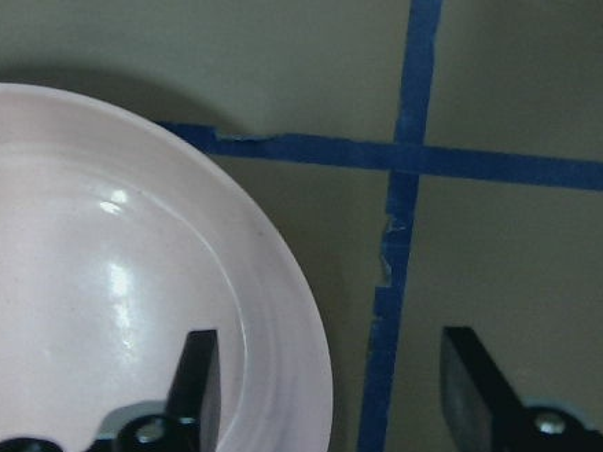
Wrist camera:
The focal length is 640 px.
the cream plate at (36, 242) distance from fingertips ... 0.117 meters
